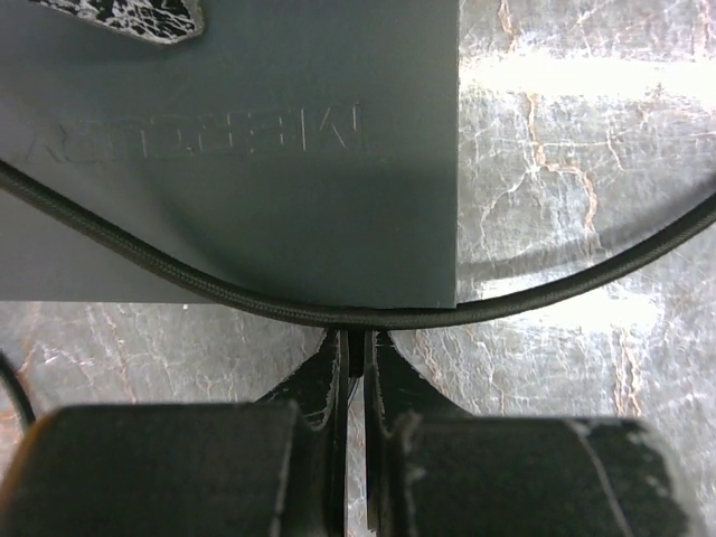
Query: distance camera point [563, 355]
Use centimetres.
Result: 14.5 cm
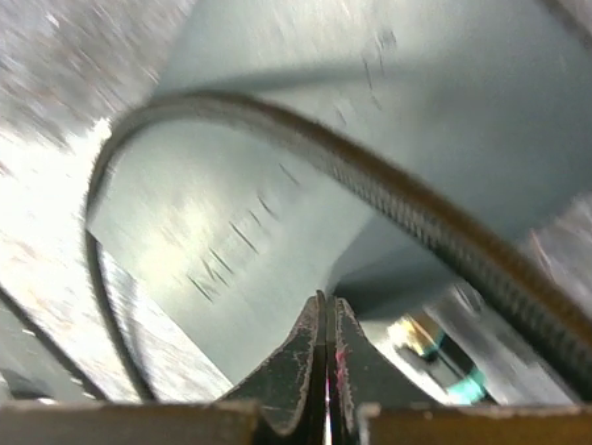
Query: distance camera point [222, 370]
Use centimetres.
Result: 19.5 cm
